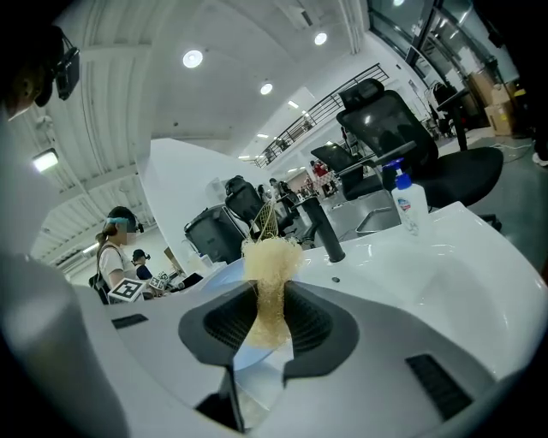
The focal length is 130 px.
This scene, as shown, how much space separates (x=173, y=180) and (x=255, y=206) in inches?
86.54

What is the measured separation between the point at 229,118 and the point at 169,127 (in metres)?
2.839

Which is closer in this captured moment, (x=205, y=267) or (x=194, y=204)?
(x=205, y=267)

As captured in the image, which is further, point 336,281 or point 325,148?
point 325,148

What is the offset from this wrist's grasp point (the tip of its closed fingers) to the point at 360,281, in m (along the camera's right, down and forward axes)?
(0.204, 0.090, 0.136)

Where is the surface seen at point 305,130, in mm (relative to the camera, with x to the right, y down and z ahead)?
(1433, -3928, 5082)

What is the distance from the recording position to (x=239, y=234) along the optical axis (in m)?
1.602

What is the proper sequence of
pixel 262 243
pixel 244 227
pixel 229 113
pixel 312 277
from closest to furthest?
1. pixel 262 243
2. pixel 312 277
3. pixel 244 227
4. pixel 229 113

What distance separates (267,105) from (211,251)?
654.0 cm

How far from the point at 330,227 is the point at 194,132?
743.0 centimetres

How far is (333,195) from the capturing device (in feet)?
12.562

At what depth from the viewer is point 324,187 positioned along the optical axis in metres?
4.253

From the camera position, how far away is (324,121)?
426.5cm

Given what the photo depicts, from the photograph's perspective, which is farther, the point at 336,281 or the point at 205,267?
the point at 205,267

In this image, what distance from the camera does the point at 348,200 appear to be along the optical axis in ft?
3.525

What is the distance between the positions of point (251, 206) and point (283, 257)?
4.285ft

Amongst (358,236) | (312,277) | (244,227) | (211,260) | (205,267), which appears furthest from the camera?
(244,227)

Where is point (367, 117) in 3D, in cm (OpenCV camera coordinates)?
(58.0, -61.6, 56.9)

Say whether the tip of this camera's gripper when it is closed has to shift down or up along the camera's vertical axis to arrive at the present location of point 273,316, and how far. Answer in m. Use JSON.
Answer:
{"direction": "down", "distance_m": 0.034}

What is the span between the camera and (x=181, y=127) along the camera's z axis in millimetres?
4331

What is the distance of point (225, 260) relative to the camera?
4.655 ft

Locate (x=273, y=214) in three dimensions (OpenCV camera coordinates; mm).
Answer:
(2, -25, 904)

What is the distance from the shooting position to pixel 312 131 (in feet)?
15.389

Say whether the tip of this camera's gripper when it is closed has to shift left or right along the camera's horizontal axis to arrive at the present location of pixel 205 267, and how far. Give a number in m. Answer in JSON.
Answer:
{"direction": "left", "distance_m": 0.552}

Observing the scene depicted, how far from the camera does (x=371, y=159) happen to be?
0.720 metres

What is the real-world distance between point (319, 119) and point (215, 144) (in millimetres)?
5354

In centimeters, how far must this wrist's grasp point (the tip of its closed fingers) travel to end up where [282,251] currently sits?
2.8
